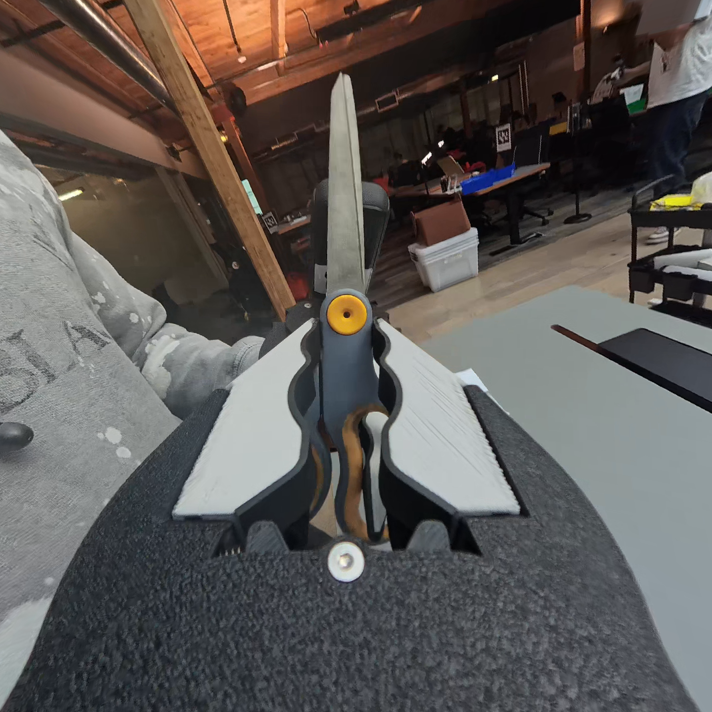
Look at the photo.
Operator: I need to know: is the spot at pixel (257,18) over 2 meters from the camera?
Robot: Yes.
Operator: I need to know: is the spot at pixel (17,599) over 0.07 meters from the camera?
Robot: Yes.
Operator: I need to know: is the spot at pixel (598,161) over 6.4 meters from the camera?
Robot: No.
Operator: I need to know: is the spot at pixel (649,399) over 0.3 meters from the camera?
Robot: Yes.
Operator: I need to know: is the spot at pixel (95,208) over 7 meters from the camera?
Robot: No.
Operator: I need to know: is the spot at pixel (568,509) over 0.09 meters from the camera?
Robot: No.
